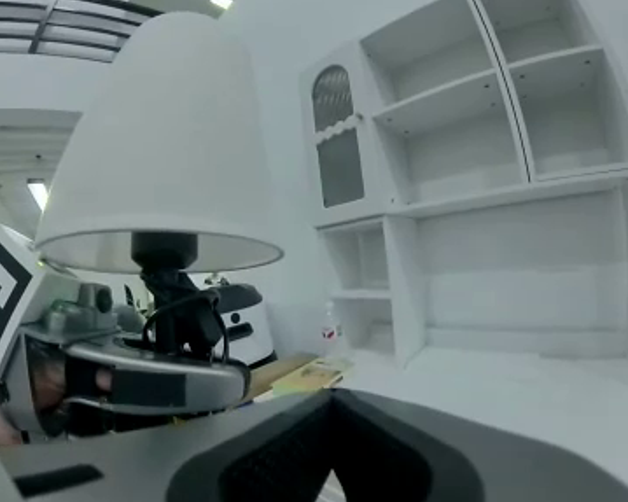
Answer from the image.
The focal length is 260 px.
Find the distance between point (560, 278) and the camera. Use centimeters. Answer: 63.8 centimeters.
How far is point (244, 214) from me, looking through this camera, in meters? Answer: 0.137 meters.
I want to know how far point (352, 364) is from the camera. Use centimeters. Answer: 84.9 centimeters.
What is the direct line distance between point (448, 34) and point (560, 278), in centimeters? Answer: 94.8 centimeters.
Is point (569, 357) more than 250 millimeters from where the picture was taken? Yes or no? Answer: Yes.
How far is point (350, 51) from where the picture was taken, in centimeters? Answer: 84.2 centimeters.
